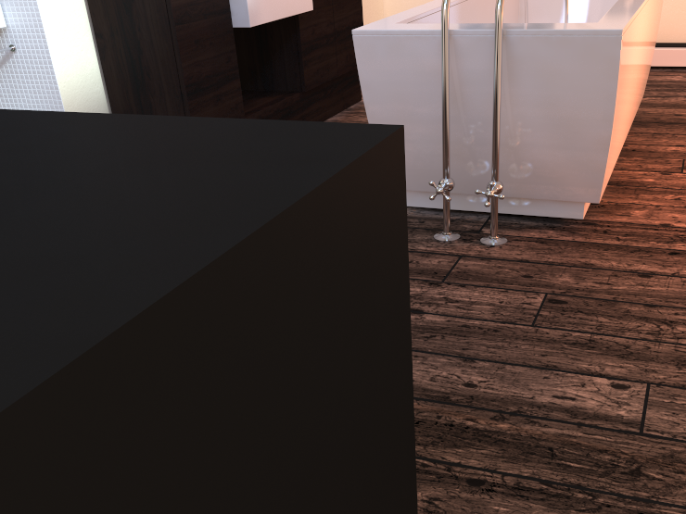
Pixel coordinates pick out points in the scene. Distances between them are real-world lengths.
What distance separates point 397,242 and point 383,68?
1.83 meters

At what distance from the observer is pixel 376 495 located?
92cm

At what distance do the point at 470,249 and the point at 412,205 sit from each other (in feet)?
1.35

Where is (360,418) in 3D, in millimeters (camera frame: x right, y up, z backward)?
(18, -166, -837)

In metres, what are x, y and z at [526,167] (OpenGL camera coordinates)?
(0.59, 0.29, -2.66)

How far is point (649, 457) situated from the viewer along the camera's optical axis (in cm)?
156

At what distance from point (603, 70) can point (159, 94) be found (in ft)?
5.54

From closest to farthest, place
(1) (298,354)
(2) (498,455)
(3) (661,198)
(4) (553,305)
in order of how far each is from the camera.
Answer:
(1) (298,354)
(2) (498,455)
(4) (553,305)
(3) (661,198)

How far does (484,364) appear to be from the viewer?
1.93 meters

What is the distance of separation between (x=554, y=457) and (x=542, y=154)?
4.16ft

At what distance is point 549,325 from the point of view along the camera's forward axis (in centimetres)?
209

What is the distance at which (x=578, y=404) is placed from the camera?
1.75 meters

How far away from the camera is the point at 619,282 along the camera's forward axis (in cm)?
231

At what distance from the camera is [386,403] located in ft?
2.99

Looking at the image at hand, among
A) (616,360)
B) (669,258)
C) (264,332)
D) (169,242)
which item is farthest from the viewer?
(669,258)

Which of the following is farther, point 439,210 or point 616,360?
point 439,210

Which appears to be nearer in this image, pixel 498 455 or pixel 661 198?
pixel 498 455

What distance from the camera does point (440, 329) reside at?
2110mm

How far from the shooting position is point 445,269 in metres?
2.47

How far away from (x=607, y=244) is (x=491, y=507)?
4.41 feet

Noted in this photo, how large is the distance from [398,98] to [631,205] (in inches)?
37.1

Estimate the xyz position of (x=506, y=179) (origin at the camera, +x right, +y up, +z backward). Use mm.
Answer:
(542, 257, -2724)

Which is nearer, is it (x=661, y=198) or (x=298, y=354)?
(x=298, y=354)
